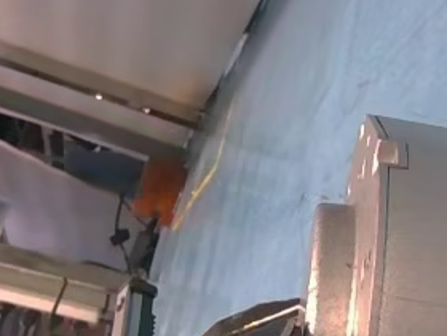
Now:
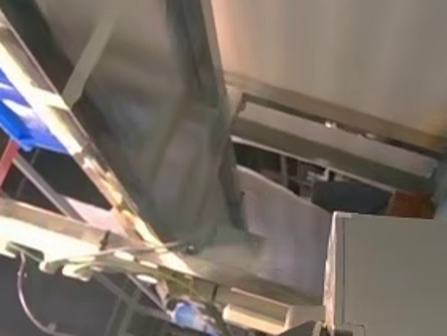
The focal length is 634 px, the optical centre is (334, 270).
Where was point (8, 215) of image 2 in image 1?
out of view
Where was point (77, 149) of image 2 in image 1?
out of view
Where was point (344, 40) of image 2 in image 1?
[82, 1]
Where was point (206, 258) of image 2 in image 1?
out of view
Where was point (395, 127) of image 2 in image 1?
[143, 94]
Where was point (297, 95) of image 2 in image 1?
[38, 55]
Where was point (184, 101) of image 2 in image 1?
out of view
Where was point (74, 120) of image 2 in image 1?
out of view
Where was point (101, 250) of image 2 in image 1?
out of view
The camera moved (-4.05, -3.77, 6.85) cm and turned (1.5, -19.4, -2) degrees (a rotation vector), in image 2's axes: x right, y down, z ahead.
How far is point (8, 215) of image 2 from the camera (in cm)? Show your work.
In image 1: out of view, so can't triangulate
Depth ≈ 94.3 cm
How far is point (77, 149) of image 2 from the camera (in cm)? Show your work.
In image 1: out of view, so can't triangulate
Depth ≈ 65.5 cm
